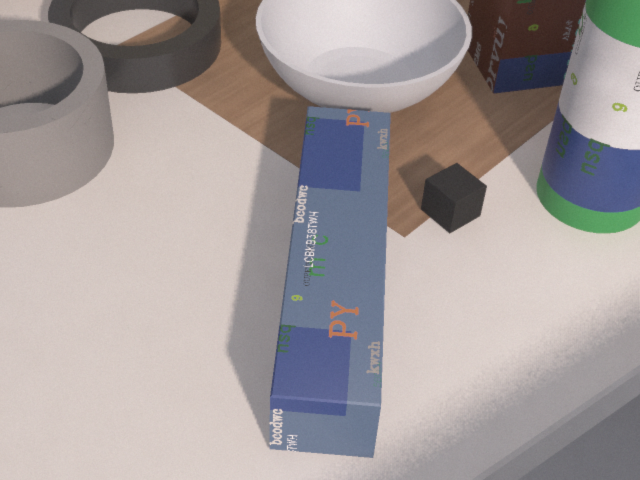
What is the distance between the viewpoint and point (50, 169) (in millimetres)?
485

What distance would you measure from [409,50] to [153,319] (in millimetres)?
245

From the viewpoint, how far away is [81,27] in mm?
603

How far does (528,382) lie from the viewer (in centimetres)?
43.0

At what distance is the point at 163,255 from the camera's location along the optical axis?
475mm

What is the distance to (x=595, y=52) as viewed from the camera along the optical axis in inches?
17.20

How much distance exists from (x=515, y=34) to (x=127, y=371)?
28.8 cm

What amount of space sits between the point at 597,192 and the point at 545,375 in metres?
0.10

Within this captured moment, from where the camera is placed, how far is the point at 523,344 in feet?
1.46

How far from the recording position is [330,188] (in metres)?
0.46

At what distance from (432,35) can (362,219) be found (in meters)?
0.18

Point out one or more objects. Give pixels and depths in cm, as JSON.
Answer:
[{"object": "bowl", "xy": [364, 49], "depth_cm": 59.6}]

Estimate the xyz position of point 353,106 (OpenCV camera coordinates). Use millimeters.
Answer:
(18, -72, 522)

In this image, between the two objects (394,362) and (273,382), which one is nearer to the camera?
(273,382)

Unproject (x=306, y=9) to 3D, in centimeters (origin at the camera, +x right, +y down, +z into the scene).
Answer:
(-0.8, -13.9, 58.7)

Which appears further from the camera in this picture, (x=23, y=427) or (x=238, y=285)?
(x=238, y=285)

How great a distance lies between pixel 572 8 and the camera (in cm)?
54.5

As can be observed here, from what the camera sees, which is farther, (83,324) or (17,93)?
(17,93)
